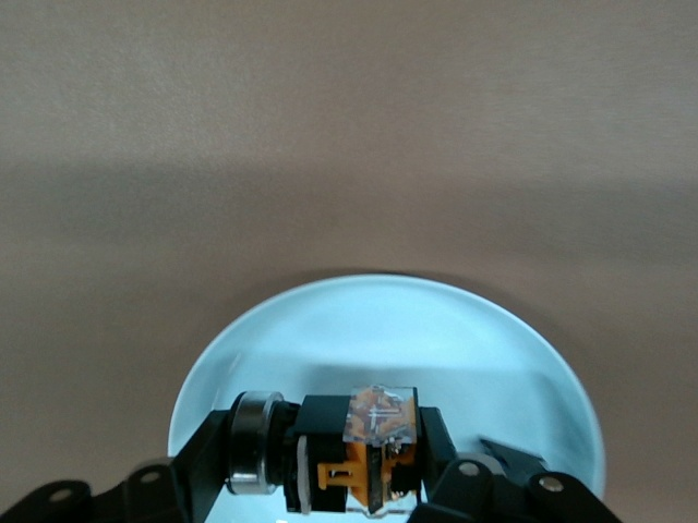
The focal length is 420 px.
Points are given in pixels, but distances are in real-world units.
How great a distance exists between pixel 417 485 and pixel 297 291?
0.078m

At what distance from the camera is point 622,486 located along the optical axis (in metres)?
0.195

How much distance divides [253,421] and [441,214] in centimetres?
10.4

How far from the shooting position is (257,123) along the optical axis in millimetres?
166

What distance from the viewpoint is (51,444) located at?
21.0 cm

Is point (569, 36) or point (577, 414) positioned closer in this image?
point (569, 36)

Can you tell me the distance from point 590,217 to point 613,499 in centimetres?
13.6

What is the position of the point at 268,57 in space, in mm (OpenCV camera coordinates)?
(-32, -79, 159)

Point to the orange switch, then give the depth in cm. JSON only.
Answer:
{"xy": [376, 442], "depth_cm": 13.0}

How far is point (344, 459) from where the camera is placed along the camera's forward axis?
0.132 metres

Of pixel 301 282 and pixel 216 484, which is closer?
pixel 216 484

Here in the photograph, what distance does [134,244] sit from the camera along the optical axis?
0.181 m

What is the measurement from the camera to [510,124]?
160mm

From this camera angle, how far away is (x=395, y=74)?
15.8cm

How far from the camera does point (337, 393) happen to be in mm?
191

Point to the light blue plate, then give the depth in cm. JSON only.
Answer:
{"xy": [382, 327], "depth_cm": 18.2}

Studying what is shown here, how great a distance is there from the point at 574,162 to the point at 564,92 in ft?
0.087

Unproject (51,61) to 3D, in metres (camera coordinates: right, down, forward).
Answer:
(-0.118, -0.081, 0.165)
